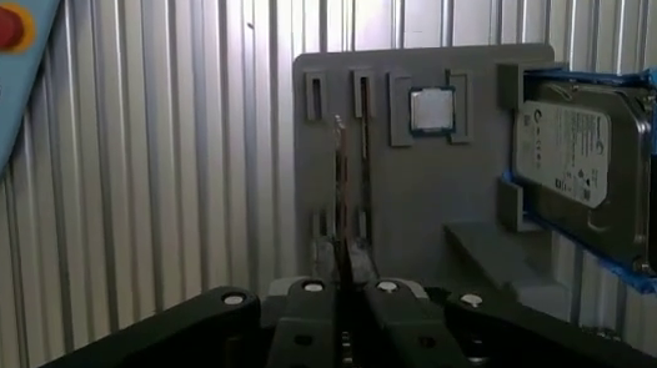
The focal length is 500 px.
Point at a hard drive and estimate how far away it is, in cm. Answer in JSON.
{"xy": [600, 140], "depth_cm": 27.8}
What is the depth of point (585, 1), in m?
0.387
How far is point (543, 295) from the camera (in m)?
0.265
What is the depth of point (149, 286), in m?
0.411
